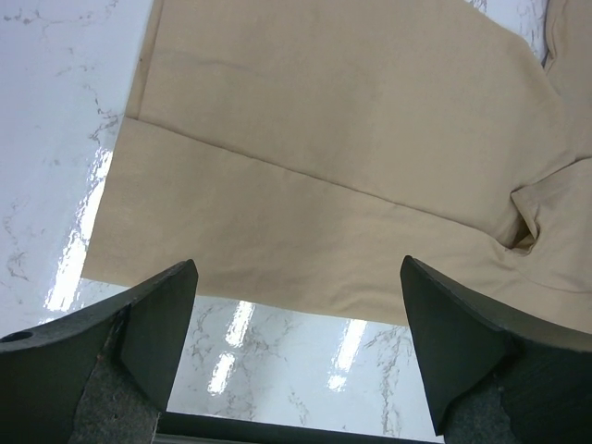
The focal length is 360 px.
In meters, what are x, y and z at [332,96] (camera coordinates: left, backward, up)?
(-0.028, -0.319, 0.112)

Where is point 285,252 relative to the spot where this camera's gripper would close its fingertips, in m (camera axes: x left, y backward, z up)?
(0.012, -0.174, -0.008)

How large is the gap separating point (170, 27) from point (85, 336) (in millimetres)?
260

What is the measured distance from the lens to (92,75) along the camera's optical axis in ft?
0.826

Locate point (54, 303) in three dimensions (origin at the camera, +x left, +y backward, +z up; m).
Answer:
(0.181, -0.262, -0.059)

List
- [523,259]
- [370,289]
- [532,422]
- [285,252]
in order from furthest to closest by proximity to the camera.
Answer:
[523,259] > [370,289] > [285,252] > [532,422]

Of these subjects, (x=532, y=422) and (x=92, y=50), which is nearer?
(x=532, y=422)

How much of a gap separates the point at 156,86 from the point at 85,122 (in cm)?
5.6

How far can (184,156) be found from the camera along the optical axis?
0.281m

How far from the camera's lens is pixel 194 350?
1.001 ft

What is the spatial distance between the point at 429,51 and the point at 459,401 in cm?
34.3

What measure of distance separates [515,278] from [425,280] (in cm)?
38.9

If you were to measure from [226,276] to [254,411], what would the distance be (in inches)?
5.27

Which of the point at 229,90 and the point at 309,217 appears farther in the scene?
the point at 309,217

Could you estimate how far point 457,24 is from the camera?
1.173ft

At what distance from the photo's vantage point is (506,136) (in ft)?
1.314

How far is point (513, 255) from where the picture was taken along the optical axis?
1.411 ft

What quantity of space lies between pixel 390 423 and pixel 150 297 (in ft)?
1.251

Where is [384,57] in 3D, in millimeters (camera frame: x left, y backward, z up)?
(-77, -333, 153)

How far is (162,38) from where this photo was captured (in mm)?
265

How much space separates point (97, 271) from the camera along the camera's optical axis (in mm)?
270

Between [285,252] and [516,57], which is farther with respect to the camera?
[516,57]

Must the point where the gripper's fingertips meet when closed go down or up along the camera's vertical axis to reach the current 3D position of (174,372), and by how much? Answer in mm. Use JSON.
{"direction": "down", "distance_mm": 31}

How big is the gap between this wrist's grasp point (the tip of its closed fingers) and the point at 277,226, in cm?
16.9

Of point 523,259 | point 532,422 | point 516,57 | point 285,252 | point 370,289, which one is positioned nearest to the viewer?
point 532,422

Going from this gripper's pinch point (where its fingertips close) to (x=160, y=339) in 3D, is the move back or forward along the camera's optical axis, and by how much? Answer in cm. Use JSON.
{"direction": "back", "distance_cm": 3.9}

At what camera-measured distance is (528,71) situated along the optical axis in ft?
1.312
